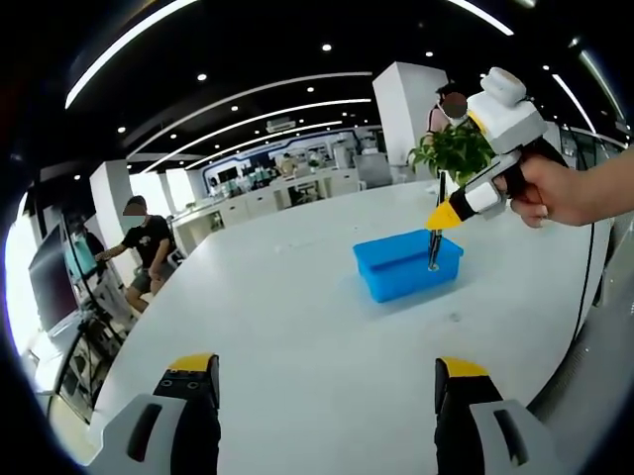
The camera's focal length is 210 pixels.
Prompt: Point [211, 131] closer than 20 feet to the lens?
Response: yes

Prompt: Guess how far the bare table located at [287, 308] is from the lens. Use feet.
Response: approximately 1.2 feet

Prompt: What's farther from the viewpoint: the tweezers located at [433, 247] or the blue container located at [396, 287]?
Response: the blue container

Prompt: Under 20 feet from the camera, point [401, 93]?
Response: yes

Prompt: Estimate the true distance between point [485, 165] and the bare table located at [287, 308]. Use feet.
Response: approximately 2.4 feet

